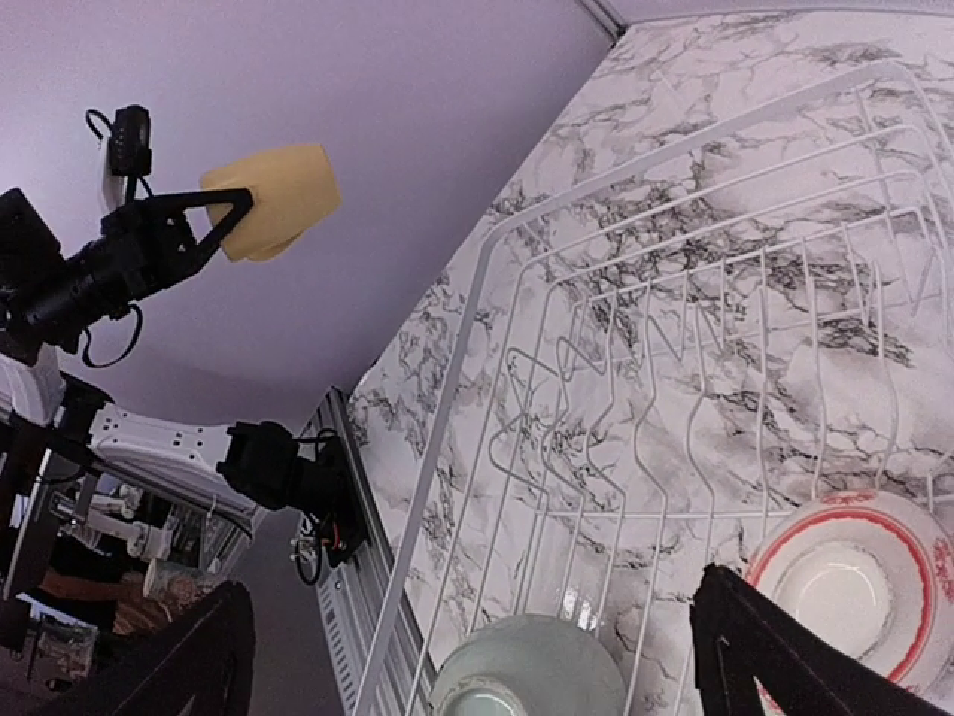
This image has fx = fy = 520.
To push the dish rack at pixel (704, 343) aside, should the gripper travel along the right or left part of the frame?
a: right
b: left
a: right
When the small red-patterned white bowl at pixel (859, 563) is dragged toward the photo's centre, which side of it leads, right or left?
a: right
b: left
b: left
To grab the small red-patterned white bowl at pixel (859, 563), should the gripper move toward the right or left side of the image?
a: right
b: left
a: right
